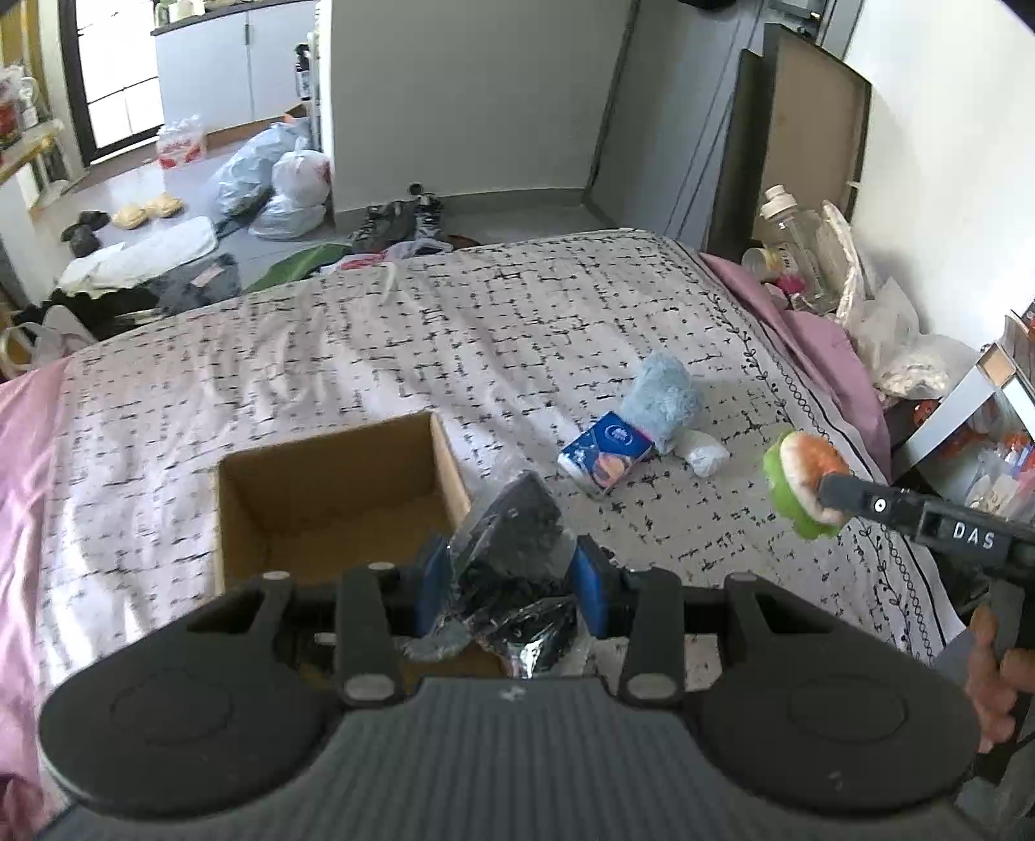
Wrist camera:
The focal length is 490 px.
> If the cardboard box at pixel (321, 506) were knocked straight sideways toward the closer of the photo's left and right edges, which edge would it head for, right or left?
left
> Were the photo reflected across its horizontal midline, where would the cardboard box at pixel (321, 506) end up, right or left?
left
